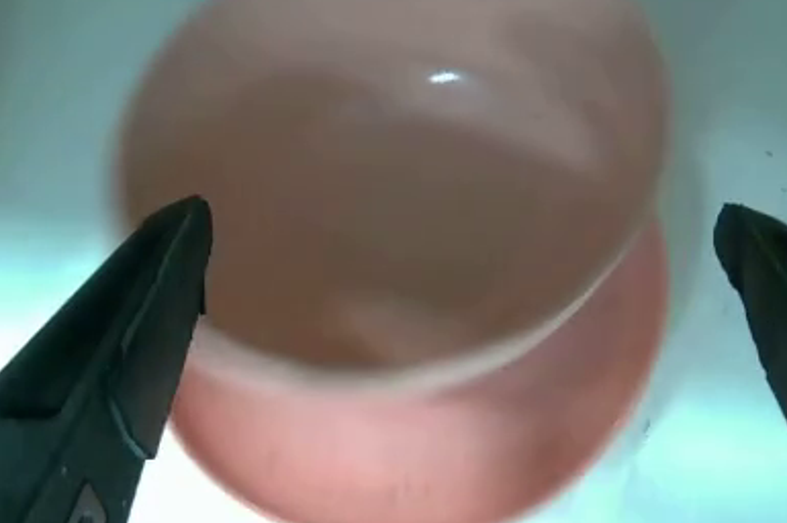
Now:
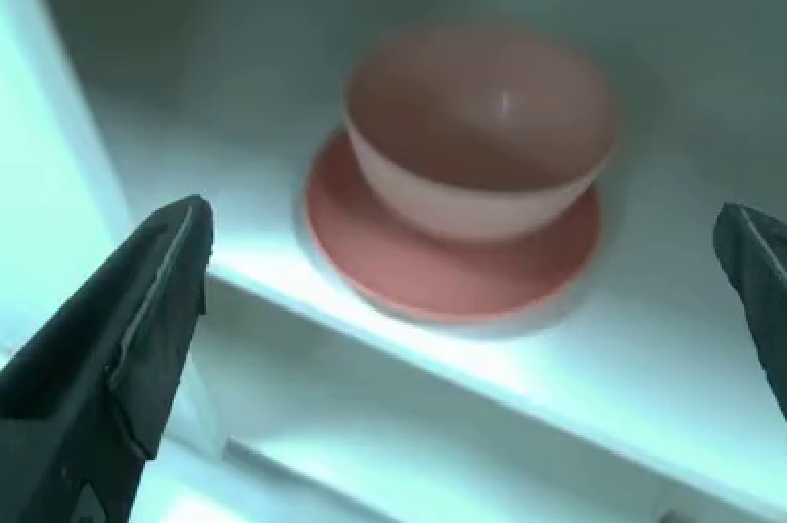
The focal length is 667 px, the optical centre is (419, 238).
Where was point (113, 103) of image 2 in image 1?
out of view
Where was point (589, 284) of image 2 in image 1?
[658, 364]
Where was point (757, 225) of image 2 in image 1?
on the gripper
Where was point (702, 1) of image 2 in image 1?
out of view
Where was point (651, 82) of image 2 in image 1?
out of view
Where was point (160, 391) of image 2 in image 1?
on the gripper
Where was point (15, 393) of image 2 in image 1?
on the gripper
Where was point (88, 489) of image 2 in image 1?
on the gripper
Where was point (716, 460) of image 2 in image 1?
out of view
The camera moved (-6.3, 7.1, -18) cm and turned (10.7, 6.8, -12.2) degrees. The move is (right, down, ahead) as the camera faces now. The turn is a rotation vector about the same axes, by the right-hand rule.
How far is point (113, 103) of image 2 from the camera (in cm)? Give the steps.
Match in image 1: out of view, so can't triangulate
Estimated depth ≈ 46.1 cm
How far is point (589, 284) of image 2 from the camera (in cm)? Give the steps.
Match in image 1: (658, 364)
Lens distortion: small
With the camera's turn undone = (658, 364) rotated by (-10.7, -6.8, 12.2) degrees = (538, 534)
Parallax in y = 534 - 284 = 250 px
Pixels from centre = 534 - 238 = 296 px
Depth = (focal length × move down - pixels from centre × move ahead) / parallax = (667 × 7.1 - 296 × (-18)) / 250 = (4735.7 - (-5328)) / 250 = 10063.7 / 250 = 40.3 cm
